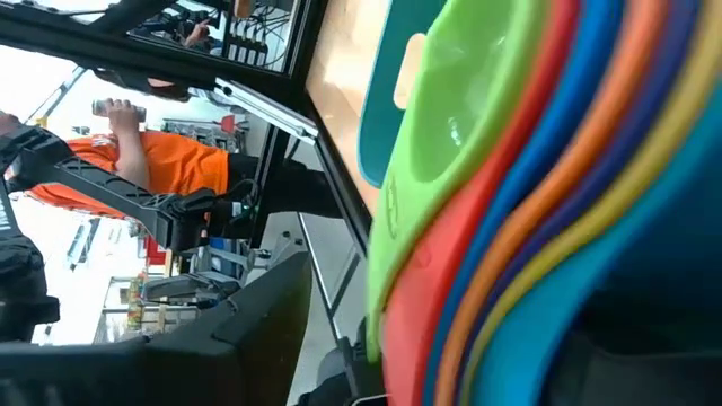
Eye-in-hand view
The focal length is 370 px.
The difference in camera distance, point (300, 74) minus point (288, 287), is 39.6 cm.
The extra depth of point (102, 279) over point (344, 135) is 302.1 cm.
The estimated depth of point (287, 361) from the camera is 7.9 cm.
